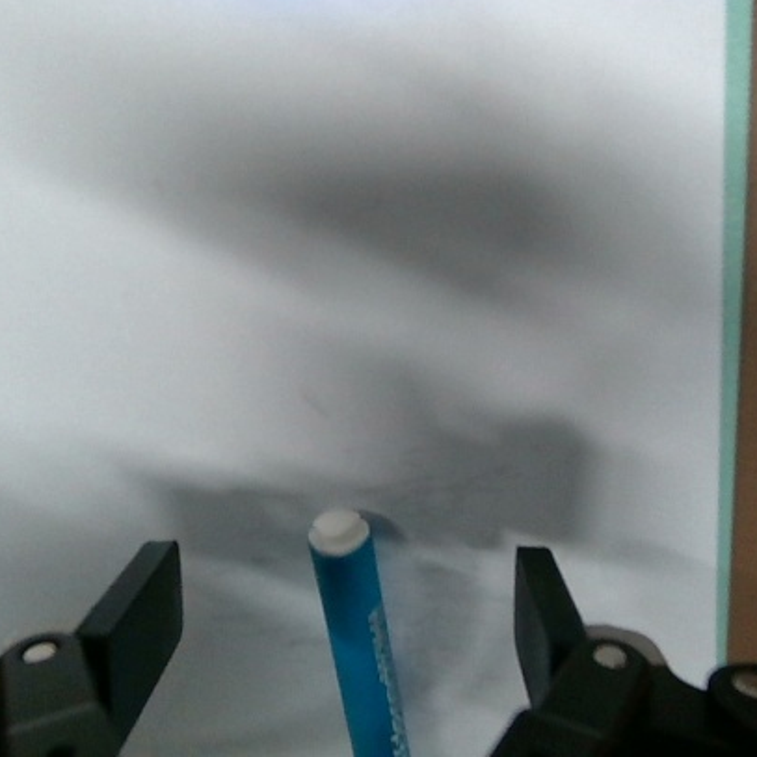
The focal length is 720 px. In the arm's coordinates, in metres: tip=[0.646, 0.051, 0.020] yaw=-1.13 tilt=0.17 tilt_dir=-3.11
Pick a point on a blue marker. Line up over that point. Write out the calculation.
Blue marker: at (356, 638)
Where the gripper would land: (358, 550)
Error right in the picture: about -0.001 m
Error up in the picture: about -0.024 m
Picture right, in the arm's axes = (cos(yaw), sin(yaw)) = (cos(-1.13), sin(-1.13)) = (0.427, -0.904)
Picture up, in the arm's axes = (-sin(yaw), cos(yaw)) = (0.904, 0.427)
Move = error right * picture right + error up * picture up = -0.001 * (0.427, -0.904) + (-0.024) * (0.904, 0.427) = (-0.022, -0.009) m
Target = tip + move = (0.646, 0.051) + (-0.022, -0.009) = (0.624, 0.042) m
Distance to move = sqrt((-0.022)^2 + (-0.009)^2) = 0.024 m
Lined up to begin with (within 0.02 m)? 0.024 >= 0.02, so no
